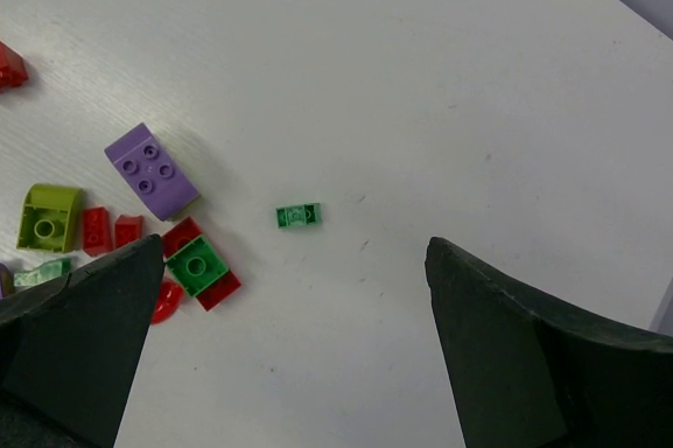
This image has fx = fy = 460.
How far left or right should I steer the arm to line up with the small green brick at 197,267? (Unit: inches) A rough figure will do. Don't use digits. left three inches
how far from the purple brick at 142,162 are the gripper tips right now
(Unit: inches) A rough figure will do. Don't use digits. seven inches
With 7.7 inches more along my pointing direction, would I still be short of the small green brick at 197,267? no
